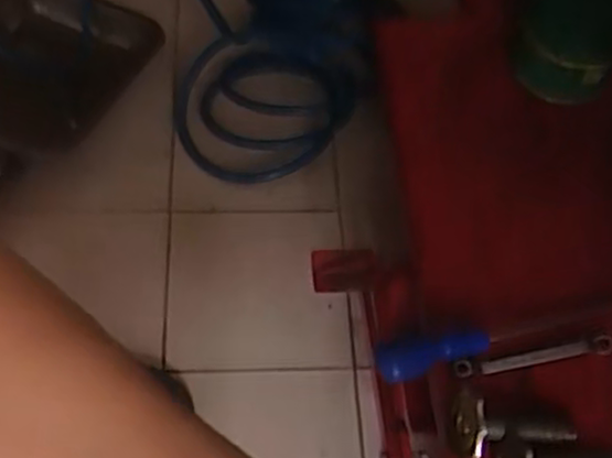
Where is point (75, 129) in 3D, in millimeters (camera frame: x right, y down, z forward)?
(-261, -113, 892)

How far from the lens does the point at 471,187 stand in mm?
793

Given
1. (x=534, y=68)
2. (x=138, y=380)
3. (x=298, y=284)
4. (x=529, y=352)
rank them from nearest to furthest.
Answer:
(x=138, y=380) → (x=529, y=352) → (x=534, y=68) → (x=298, y=284)

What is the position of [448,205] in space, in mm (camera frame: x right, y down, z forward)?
(142, -24, 796)

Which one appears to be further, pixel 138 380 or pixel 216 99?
pixel 216 99

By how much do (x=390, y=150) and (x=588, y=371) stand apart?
0.341m

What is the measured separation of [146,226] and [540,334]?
17.79 inches

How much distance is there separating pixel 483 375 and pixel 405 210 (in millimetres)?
255

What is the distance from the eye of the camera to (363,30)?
89.7 cm

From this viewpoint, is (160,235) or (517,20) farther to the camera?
(160,235)

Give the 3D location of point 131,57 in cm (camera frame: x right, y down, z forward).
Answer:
(-21.6, -21.2, 97.9)

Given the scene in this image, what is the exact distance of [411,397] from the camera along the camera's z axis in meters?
0.636

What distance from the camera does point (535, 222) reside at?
746 mm

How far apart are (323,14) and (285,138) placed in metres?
0.145

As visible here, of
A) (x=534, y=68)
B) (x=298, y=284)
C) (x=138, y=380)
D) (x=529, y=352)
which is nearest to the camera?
(x=138, y=380)

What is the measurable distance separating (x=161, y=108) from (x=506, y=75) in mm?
403

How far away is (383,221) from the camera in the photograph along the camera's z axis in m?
0.855

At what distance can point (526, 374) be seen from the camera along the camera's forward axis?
0.625 meters

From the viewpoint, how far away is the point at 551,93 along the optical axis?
0.754m

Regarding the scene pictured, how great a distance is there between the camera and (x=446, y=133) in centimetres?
82.4

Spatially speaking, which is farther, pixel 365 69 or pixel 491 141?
pixel 365 69

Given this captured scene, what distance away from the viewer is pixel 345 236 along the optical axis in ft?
2.886

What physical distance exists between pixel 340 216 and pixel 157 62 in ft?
1.002
